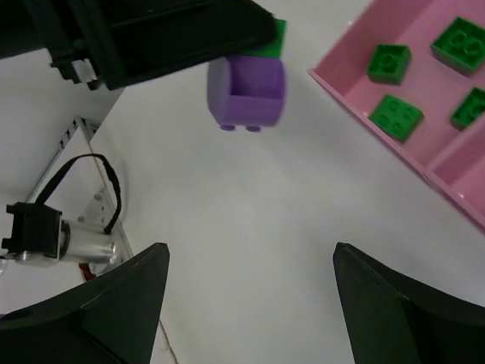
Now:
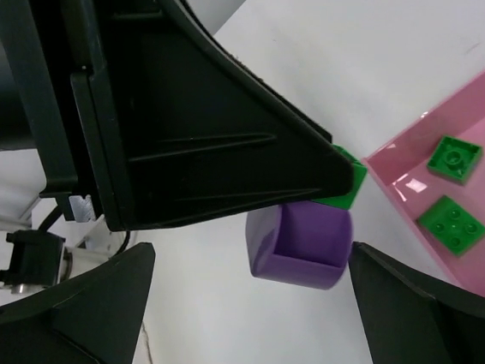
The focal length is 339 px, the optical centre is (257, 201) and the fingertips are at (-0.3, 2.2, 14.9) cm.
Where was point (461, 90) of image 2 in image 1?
out of view
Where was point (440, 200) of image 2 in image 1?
[382, 99]
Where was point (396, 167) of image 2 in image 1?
[341, 79]
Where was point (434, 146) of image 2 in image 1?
[370, 55]
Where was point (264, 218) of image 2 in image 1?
[220, 78]
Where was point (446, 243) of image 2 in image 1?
[389, 130]
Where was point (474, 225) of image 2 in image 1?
[411, 111]
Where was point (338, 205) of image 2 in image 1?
[271, 56]
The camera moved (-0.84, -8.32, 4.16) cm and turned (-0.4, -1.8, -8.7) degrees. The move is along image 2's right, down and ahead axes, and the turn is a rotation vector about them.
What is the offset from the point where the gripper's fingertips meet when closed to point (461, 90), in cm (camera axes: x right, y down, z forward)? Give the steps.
Match in image 1: out of view, so can't triangulate
Estimated depth: about 25.0 cm
Right of the camera: about 15.3 cm
Down from the camera: about -8.4 cm
Offset = (right, down, depth) - fingertips = (15.3, -8.4, 25.0) - (-0.3, 2.2, 14.9) = (15.6, -10.6, 10.1) cm
Would the fingertips close on that exact spot? no
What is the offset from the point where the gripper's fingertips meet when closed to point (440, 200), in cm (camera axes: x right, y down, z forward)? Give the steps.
Match in image 1: (382, 99)
Lens distortion: small
Without the rotation = (382, 99) rotated by (0.4, 1.8, 8.7) degrees = (409, 116)
Disparity in y = 116 - 200 = -84 px
Pixels from centre = 116 - 201 = -85 px
Depth = (focal length * move down - pixels from centre * move ahead) / disparity = (339 * (-8.32) - (-85) * 4.16) / (-84) = (-2820.48 - (-353.6)) / (-84) = -2466.88 / (-84) = 29.4 cm
Right of the camera: about 16.1 cm
Down from the camera: about -0.1 cm
Offset = (right, down, depth) - fingertips = (16.1, -0.1, 29.4) - (-0.3, 2.2, 14.9) = (16.4, -2.3, 14.5) cm
Would the fingertips close on that exact spot? no
